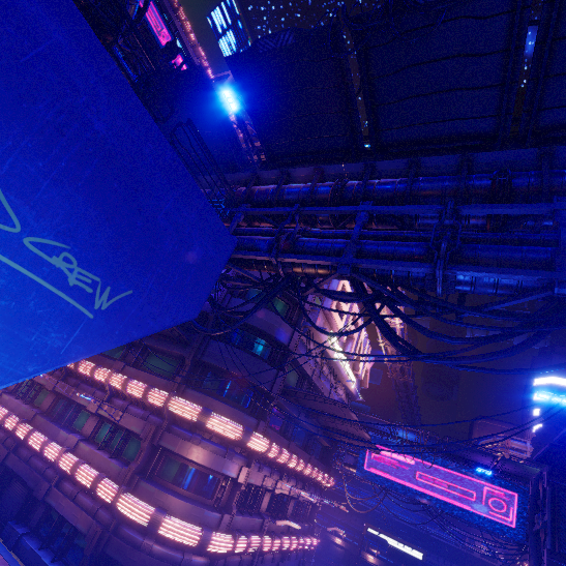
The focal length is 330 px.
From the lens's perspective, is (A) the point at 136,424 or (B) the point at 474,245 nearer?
(B) the point at 474,245

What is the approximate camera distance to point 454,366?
839 cm

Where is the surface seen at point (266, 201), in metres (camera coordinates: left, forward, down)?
(0.71, 13.65, -3.37)

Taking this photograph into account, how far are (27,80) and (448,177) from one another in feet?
35.7

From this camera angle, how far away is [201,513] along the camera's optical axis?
619 inches

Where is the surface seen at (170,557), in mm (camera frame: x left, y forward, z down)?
(5139, 14770, 12422)

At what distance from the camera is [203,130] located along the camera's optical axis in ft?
46.9

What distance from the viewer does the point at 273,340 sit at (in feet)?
67.3

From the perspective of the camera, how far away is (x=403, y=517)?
158 ft

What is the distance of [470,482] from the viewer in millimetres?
30459

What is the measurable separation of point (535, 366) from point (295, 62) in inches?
2606

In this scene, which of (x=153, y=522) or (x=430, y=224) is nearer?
(x=430, y=224)

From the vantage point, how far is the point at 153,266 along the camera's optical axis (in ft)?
24.7

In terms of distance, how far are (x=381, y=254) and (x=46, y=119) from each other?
8.47 m

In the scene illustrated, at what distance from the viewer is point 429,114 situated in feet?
34.4

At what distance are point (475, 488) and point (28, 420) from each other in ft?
118

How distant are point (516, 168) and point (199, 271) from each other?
33.2 ft

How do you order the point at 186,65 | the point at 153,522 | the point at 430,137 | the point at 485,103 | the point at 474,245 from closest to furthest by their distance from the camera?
the point at 474,245, the point at 485,103, the point at 430,137, the point at 153,522, the point at 186,65

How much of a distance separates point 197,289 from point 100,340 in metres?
2.83

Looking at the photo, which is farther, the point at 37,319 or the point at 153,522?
the point at 153,522

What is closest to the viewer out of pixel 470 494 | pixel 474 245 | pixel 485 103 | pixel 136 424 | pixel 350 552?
pixel 474 245

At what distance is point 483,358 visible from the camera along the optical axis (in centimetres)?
812

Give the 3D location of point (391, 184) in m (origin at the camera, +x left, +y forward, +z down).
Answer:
(-3.67, 11.42, -3.35)
